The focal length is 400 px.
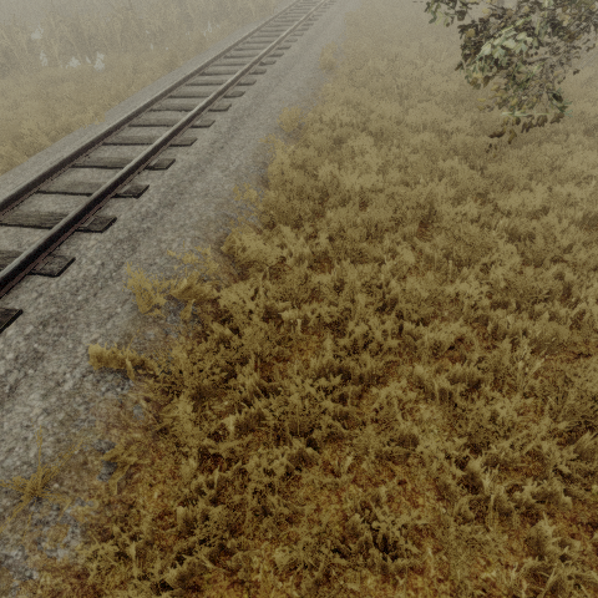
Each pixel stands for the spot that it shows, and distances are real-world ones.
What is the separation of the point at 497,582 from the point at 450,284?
10.9ft

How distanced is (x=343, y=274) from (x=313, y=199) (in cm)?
195

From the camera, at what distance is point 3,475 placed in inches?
138

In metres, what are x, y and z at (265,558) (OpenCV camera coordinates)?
(-0.27, 2.17, 3.29)

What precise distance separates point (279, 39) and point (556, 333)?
1420cm

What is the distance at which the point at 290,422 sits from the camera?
12.9ft

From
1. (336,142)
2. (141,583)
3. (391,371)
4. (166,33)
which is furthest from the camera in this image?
(166,33)

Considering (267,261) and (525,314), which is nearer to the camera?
(525,314)

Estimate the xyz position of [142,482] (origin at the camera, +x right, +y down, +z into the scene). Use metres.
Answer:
(-1.49, 1.77, 3.84)

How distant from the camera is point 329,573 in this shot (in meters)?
3.16

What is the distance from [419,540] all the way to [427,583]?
0.31 metres

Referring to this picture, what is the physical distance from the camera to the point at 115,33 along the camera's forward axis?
1622cm

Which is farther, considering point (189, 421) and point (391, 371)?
point (391, 371)

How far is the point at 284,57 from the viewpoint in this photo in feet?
43.3

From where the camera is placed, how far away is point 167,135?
8175 mm

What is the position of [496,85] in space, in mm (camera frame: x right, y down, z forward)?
(2907, -3129, 5836)

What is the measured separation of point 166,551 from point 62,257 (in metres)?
4.05

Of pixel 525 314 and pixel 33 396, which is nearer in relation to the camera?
pixel 33 396

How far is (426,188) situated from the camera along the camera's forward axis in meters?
6.21

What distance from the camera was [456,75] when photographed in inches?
456

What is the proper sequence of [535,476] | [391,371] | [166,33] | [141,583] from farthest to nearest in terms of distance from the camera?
[166,33] > [391,371] > [535,476] > [141,583]

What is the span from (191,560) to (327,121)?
8760 millimetres

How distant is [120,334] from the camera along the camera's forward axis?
4.67 m
